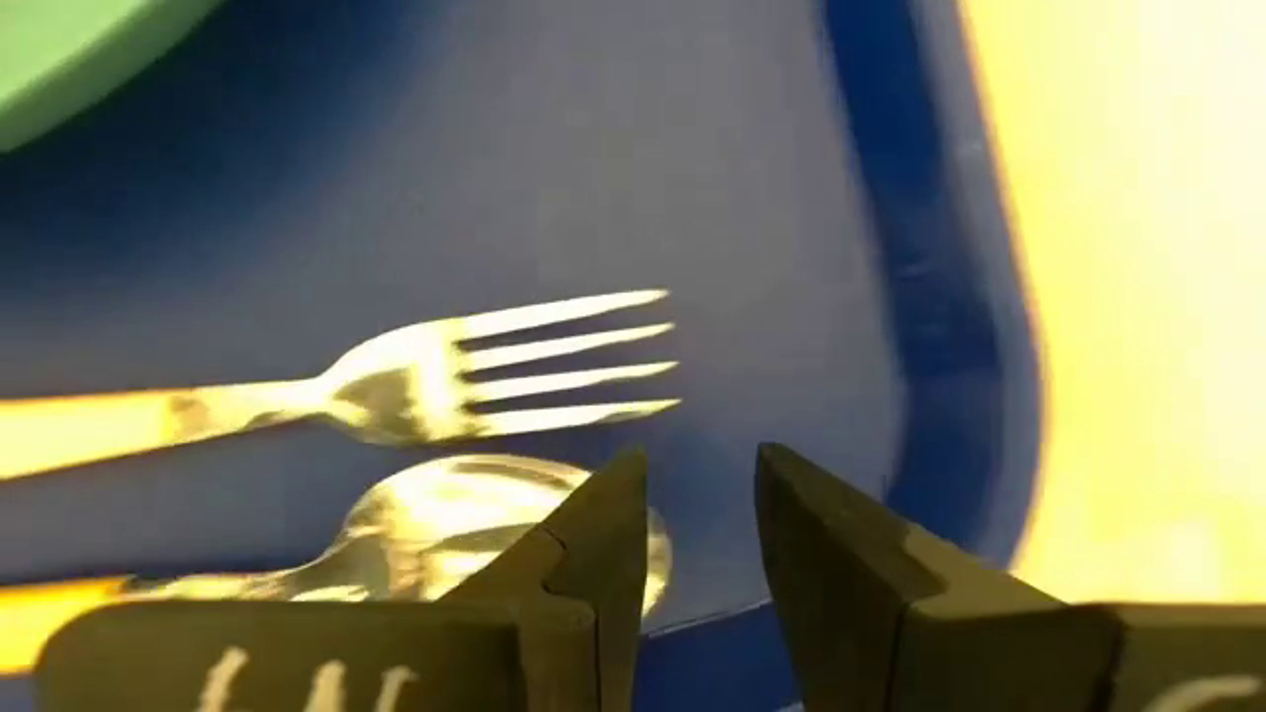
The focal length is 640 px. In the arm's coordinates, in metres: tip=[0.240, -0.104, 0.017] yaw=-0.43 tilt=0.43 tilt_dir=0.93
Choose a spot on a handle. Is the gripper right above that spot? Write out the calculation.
Handle: at (82, 428)
Going straight down, the gripper lands at: (673, 453)
Gap right in the image ≈ -0.113 m
Gap up in the image ≈ 0.006 m
Image right, in the arm's axes = (cos(yaw), sin(yaw)) = (cos(-0.43), sin(-0.43)) = (0.909, -0.417)
Image up, in the arm's axes = (-sin(yaw), cos(yaw)) = (0.417, 0.909)
Move = gap right · image right + gap up · image up = -0.113 · (0.909, -0.417) + 0.006 · (0.417, 0.909) = (-0.100, 0.053) m
Target = tip + move = (0.240, -0.104) + (-0.100, 0.053) = (0.140, -0.051) m
Length of the move = √((-0.100)² + 0.053²) = 0.113 m
Lined up (within 0.02 m)? 0.113 ≥ 0.02, so no
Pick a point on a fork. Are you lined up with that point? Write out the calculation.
Fork: at (392, 392)
Going straight down, the gripper lands at: (673, 453)
Gap right in the image ≈ -0.058 m
Gap up in the image ≈ 0.012 m
Image right, in the arm's axes = (cos(yaw), sin(yaw)) = (cos(-0.43), sin(-0.43)) = (0.909, -0.417)
Image up, in the arm's axes = (-sin(yaw), cos(yaw)) = (0.417, 0.909)
Move = gap right · image right + gap up · image up = -0.058 · (0.909, -0.417) + 0.012 · (0.417, 0.909) = (-0.048, 0.035) m
Target = tip + move = (0.240, -0.104) + (-0.048, 0.035) = (0.192, -0.069) m
Length of the move = √((-0.048)² + 0.035²) = 0.059 m
Lined up (within 0.02 m)? 0.059 ≥ 0.02, so no
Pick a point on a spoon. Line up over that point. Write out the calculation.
Spoon: at (455, 507)
Going straight down, the gripper lands at: (673, 453)
Gap right in the image ≈ -0.045 m
Gap up in the image ≈ -0.011 m
Image right, in the arm's axes = (cos(yaw), sin(yaw)) = (cos(-0.43), sin(-0.43)) = (0.909, -0.417)
Image up, in the arm's axes = (-sin(yaw), cos(yaw)) = (0.417, 0.909)
Move = gap right · image right + gap up · image up = -0.045 · (0.909, -0.417) + (-0.011) · (0.417, 0.909) = (-0.045, 0.009) m
Target = tip + move = (0.240, -0.104) + (-0.045, 0.009) = (0.195, -0.095) m
Length of the move = √((-0.045)² + 0.009²) = 0.046 m
Lined up before the move (within 0.02 m)? 0.046 ≥ 0.02, so no
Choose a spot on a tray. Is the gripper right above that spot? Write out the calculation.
Tray: at (376, 167)
Going straight down, the gripper lands at: (673, 453)
Gap right in the image ≈ -0.063 m
Gap up in the image ≈ 0.059 m
Image right, in the arm's axes = (cos(yaw), sin(yaw)) = (cos(-0.43), sin(-0.43)) = (0.909, -0.417)
Image up, in the arm's axes = (-sin(yaw), cos(yaw)) = (0.417, 0.909)
Move = gap right · image right + gap up · image up = -0.063 · (0.909, -0.417) + 0.059 · (0.417, 0.909) = (-0.033, 0.080) m
Target = tip + move = (0.240, -0.104) + (-0.033, 0.080) = (0.207, -0.024) m
Length of the move = √((-0.033)² + 0.080²) = 0.087 m
Lined up (within 0.02 m)? 0.087 ≥ 0.02, so no
